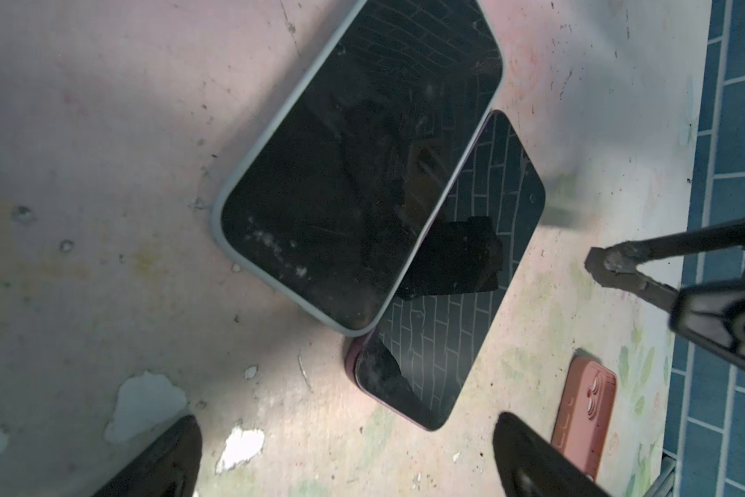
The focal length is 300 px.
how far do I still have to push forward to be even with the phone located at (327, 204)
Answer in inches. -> 1.6
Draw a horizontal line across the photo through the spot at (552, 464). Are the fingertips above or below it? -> above
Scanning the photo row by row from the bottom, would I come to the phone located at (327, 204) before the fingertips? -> no
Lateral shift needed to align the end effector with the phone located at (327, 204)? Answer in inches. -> left by 0.2
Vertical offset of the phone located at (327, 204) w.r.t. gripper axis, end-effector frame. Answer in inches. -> up by 2.1
